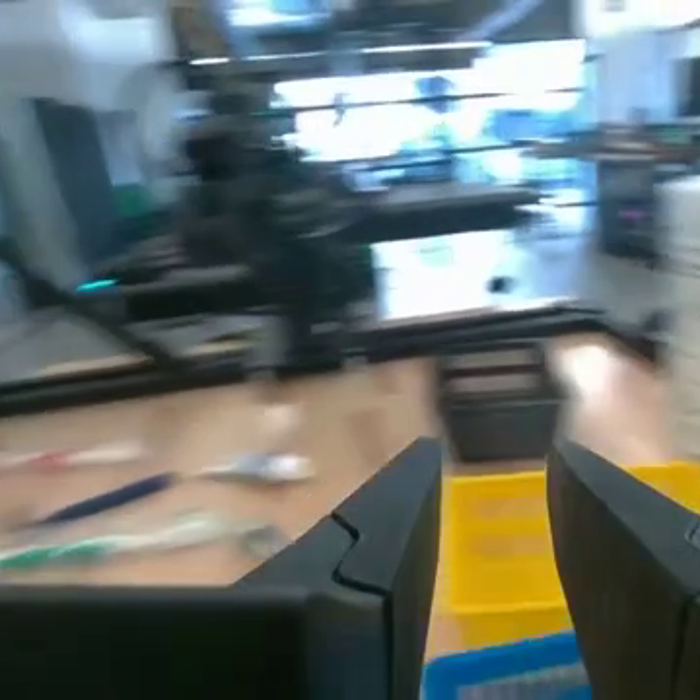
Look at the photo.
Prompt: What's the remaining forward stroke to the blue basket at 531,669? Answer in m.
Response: I'd say 0.093 m.

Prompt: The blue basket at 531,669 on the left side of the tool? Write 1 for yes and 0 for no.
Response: 0

